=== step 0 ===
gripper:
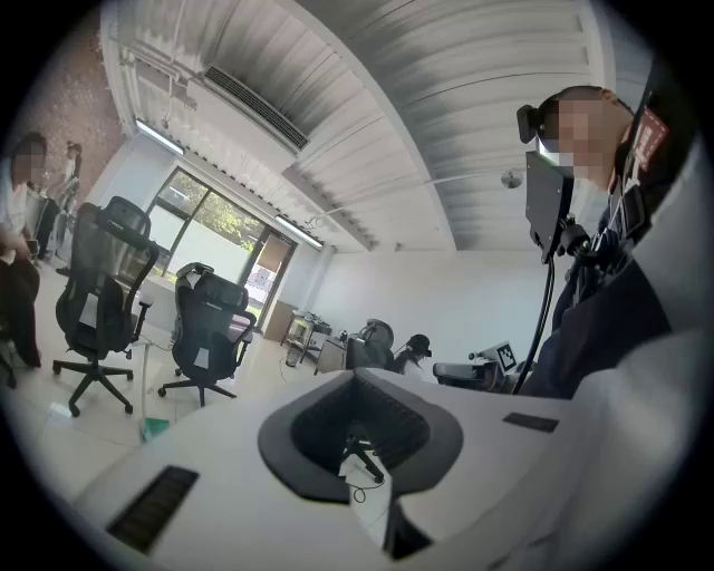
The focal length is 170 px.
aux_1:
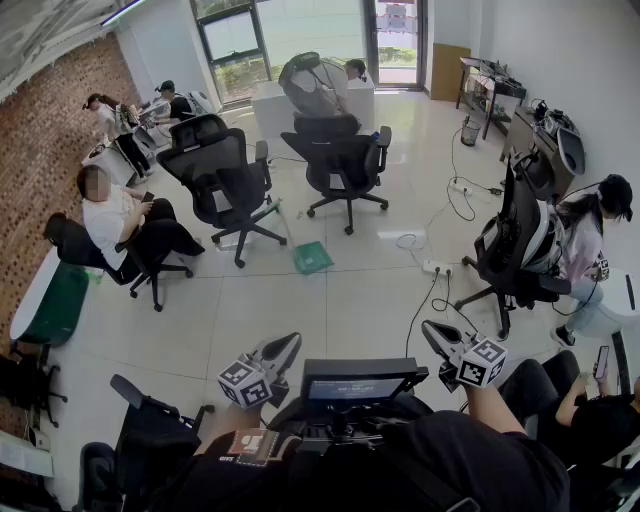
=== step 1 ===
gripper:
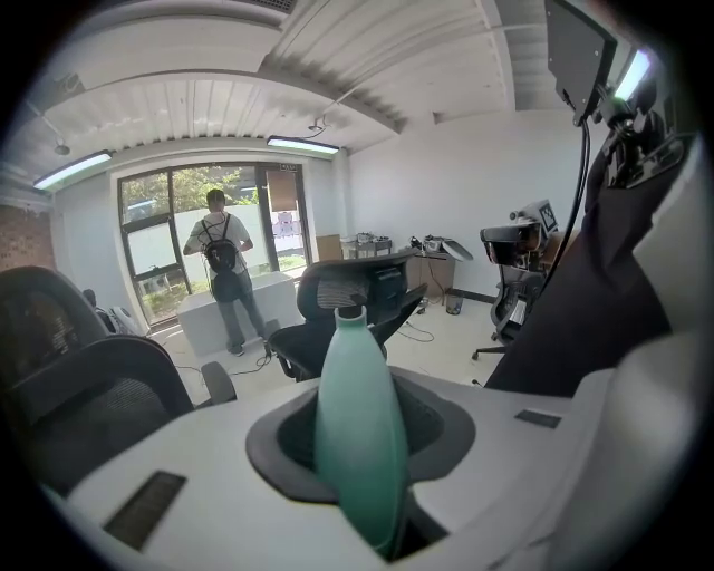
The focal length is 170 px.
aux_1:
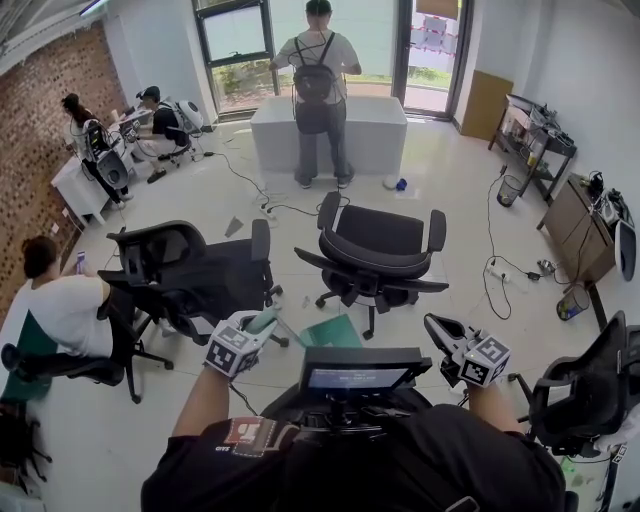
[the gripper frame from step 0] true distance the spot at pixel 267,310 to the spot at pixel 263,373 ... 3.29 meters.
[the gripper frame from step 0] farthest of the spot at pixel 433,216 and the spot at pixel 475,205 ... The spot at pixel 433,216.
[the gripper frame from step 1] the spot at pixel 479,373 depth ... 1.71 meters.
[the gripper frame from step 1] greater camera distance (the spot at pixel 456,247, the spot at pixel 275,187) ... The spot at pixel 275,187.
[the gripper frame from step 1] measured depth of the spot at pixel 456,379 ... 1.70 meters.
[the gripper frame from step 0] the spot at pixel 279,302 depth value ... 6.06 meters.
